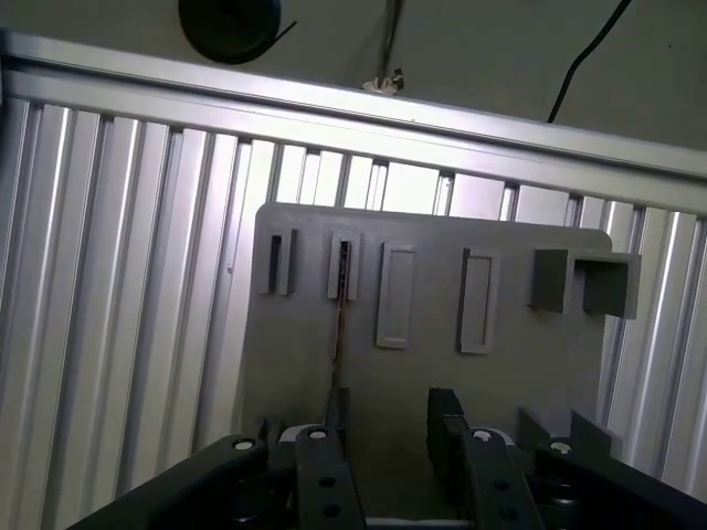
Which of these is closer to the viewer: the point at (x=589, y=373) or the point at (x=566, y=306)? The point at (x=566, y=306)
I want to know how far the point at (x=586, y=141) is from the camera. Answer in cm. Roughly is fine. Approximately 26 centimeters
depth of the fixture plate at (x=519, y=366)
Answer in cm. Roughly is fine. Approximately 25 centimeters
Tell me how far into the scene the point at (x=334, y=274) sits, measured from the camera. Answer in cm. Roughly is fine. Approximately 23 centimeters
Range to the point at (x=637, y=171), in cm? Roughly is fine. Approximately 26 centimeters
From this vantage point, how far off is the point at (x=74, y=236), in cm? Roughly is fine. Approximately 25 centimeters
What's the depth to the point at (x=524, y=345), in cm? Roughly is fine. Approximately 25 centimeters
